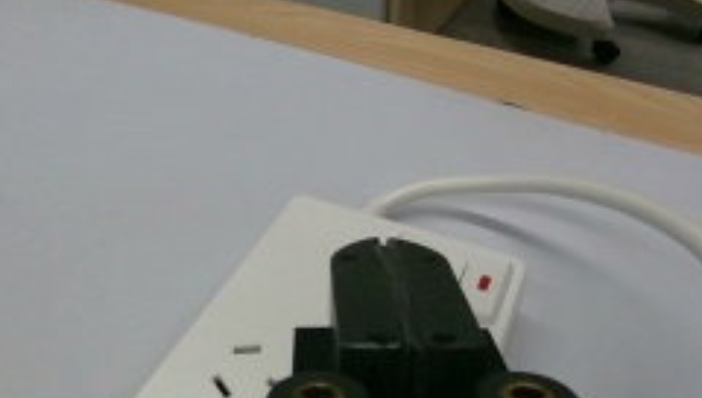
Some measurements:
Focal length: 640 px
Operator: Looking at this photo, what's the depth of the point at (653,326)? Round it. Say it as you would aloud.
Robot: Twenty-two centimetres
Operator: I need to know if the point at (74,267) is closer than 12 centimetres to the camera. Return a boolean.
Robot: False
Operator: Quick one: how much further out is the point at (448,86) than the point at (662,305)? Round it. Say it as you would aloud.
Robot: Fifteen centimetres
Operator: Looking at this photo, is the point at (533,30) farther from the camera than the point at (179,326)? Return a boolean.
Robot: True
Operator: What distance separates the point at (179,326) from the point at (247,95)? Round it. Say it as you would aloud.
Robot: Fifteen centimetres
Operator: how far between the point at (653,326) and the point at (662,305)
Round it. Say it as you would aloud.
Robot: One centimetre
